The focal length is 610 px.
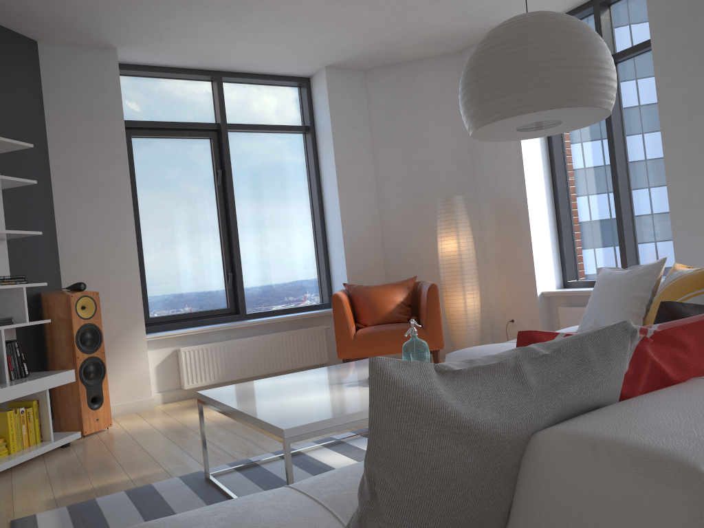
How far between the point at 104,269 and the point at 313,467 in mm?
2765

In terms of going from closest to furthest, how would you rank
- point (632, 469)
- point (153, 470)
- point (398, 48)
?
1. point (632, 469)
2. point (153, 470)
3. point (398, 48)

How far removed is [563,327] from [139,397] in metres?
3.61

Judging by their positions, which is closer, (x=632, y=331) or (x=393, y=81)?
(x=632, y=331)

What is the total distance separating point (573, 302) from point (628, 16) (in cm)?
238

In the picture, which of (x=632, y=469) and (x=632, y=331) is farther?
(x=632, y=331)

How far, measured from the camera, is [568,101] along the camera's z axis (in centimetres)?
216

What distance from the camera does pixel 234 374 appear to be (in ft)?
17.8

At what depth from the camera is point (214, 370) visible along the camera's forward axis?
533 centimetres

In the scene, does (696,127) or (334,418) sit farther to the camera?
(696,127)

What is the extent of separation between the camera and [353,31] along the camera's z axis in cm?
521

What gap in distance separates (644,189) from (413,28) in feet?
7.74

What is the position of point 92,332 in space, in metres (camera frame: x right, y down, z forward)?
(-1.86, 0.49, 4.37)

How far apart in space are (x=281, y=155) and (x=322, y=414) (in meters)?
4.35

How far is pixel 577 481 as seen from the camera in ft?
2.60

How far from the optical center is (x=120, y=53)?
5.18m

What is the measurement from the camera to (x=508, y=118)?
2238 mm

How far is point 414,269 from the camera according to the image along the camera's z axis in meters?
6.16

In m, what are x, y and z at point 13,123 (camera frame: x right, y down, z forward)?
(-2.46, -1.02, 4.44)

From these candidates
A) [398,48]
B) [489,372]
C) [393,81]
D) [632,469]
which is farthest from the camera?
[393,81]

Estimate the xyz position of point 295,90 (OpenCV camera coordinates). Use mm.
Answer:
(-586, -1815, 6373)

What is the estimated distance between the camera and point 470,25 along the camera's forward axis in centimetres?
537

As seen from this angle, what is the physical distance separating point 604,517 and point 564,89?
5.65 ft
